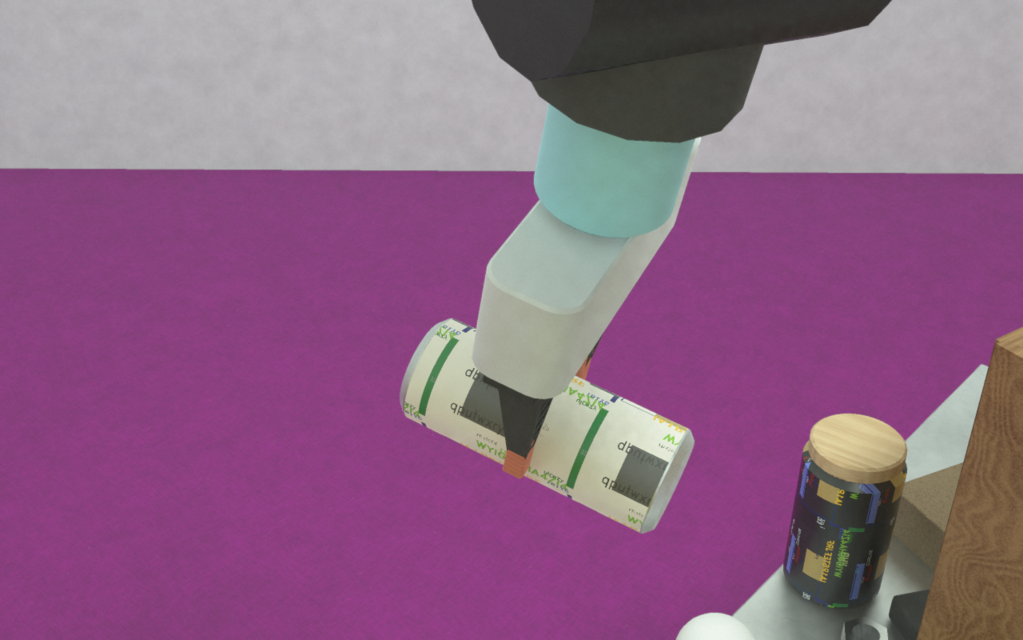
Of the point at (958, 268) and the can at pixel (573, 438), which lies nearer to the camera?
(a) the point at (958, 268) (b) the can at pixel (573, 438)
(b) the can at pixel (573, 438)

For this photo, is the jar at pixel (845, 510) or the point at (798, 388) closer to the camera?
(a) the point at (798, 388) (b) the jar at pixel (845, 510)
(b) the jar at pixel (845, 510)

camera distance: the point at (926, 629) less than the point at (93, 149)?
(a) Yes (b) No
(a) Yes

does the point at (1013, 56) sit closer to the lens than the point at (912, 617) does
(a) Yes (b) No
(b) No

Camera-to-point at (49, 81) range?
(a) 4.8 m (b) 1.5 m (c) 2.2 m (d) 3.2 m
(d) 3.2 m

